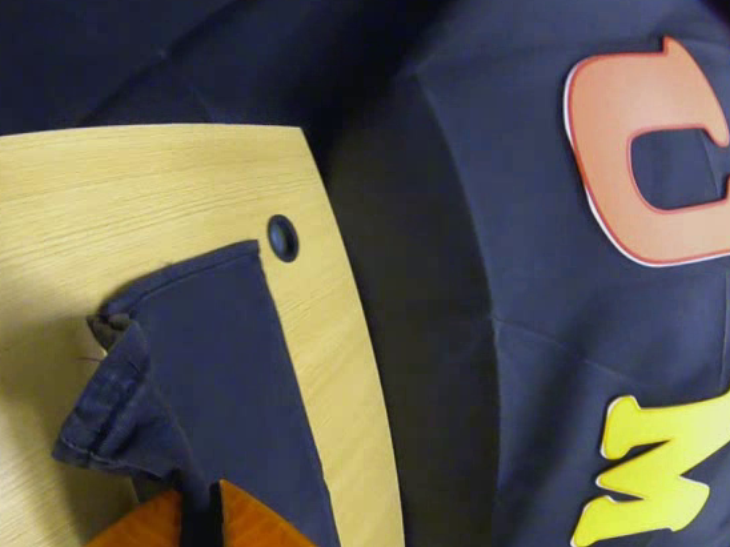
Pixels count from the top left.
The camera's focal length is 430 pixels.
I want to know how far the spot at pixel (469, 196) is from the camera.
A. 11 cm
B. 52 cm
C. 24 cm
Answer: B.
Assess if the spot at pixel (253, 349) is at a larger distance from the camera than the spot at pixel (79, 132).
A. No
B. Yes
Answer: B.
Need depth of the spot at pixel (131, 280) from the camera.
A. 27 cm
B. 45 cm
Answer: A.
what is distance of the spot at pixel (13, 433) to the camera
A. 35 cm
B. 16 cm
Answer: B.
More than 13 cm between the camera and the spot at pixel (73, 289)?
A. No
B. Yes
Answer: B.
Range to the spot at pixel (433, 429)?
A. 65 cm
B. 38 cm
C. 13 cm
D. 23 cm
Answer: A.
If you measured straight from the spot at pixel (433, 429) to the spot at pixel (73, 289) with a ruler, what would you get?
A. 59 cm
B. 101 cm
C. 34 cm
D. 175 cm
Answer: A.
